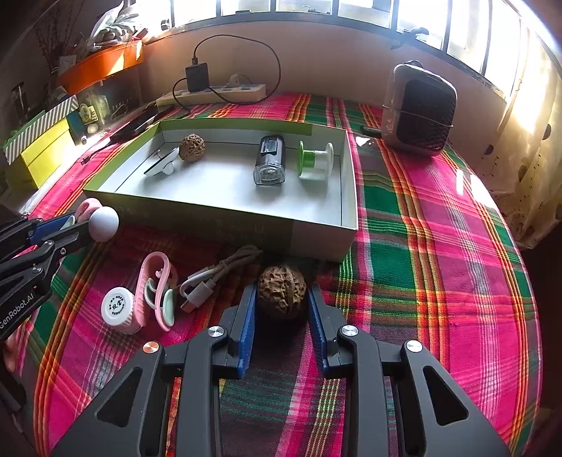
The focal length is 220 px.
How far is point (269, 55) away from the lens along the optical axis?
375mm

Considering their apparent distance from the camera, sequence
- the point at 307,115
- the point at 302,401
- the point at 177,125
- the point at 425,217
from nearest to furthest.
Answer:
the point at 302,401
the point at 425,217
the point at 177,125
the point at 307,115

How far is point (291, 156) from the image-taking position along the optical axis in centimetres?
22.4

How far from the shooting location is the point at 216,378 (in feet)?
0.205

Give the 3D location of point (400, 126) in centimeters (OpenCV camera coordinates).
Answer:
(16.3, -14.8, 23.2)

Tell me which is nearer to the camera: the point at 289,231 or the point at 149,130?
the point at 289,231

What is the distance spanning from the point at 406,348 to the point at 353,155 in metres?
0.230

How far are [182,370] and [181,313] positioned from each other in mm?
66

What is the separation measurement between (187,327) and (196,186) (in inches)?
5.13

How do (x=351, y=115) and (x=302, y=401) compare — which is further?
(x=351, y=115)

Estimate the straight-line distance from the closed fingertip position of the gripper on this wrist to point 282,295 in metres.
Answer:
0.024

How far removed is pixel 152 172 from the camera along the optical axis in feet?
0.603

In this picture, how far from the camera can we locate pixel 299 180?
19.8 centimetres

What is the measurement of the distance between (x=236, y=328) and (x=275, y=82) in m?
0.537

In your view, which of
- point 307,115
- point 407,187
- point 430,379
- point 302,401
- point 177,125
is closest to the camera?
point 430,379

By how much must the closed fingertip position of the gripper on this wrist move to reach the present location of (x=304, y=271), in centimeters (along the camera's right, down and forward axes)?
(1.5, -1.3, 0.9)

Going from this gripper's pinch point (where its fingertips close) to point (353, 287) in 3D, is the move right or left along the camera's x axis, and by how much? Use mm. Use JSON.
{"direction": "right", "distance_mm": 47}

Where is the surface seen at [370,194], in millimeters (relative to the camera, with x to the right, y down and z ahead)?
(87, -40, 194)

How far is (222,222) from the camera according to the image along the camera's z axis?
13.3cm

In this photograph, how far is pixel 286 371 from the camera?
100 mm

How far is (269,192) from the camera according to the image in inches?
7.33

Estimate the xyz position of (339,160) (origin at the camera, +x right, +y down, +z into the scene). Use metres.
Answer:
(0.066, -0.083, 0.223)

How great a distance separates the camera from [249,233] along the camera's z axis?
5.36 inches

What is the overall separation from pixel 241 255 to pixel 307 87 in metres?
0.479

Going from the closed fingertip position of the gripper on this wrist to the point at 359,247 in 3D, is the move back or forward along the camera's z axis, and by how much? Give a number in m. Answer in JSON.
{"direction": "forward", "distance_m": 0.023}

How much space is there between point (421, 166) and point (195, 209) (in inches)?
11.45

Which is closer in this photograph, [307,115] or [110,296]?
[110,296]
